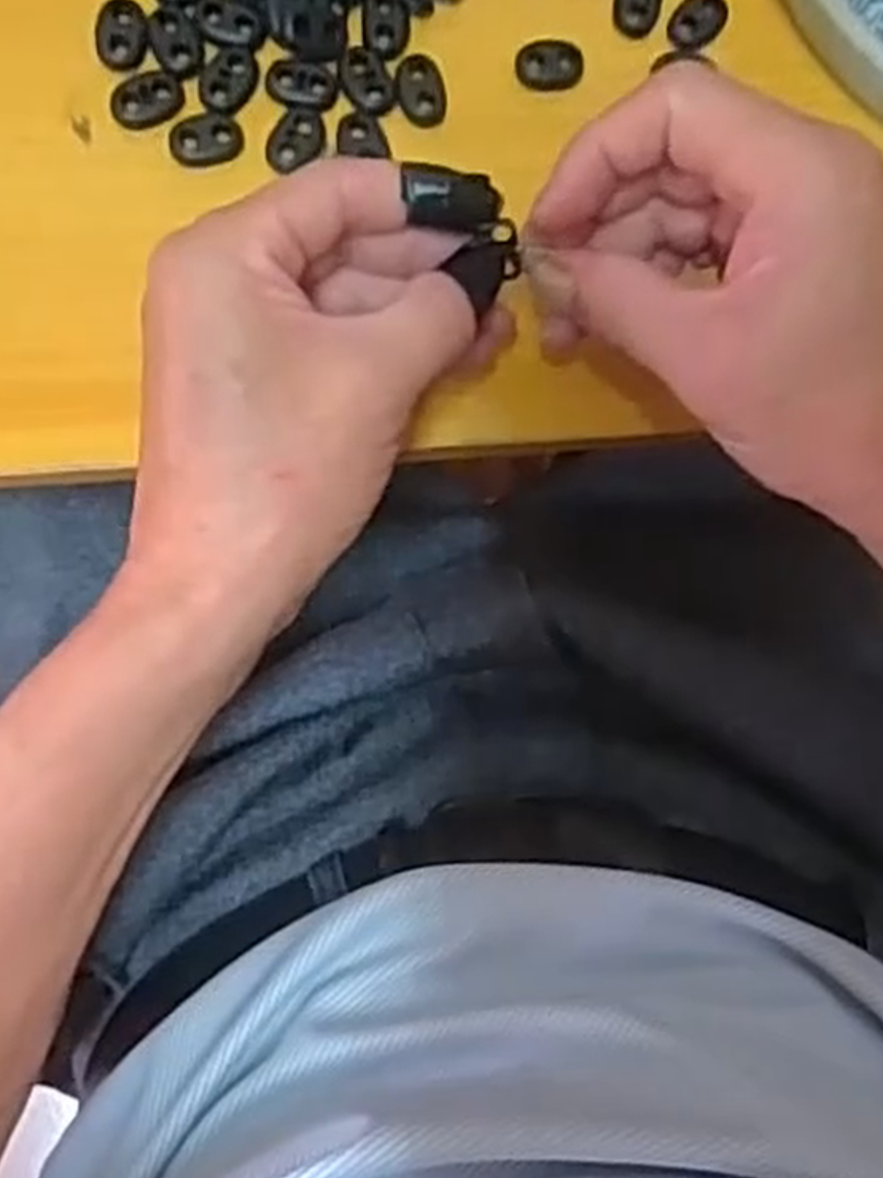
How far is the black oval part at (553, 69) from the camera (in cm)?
38.0
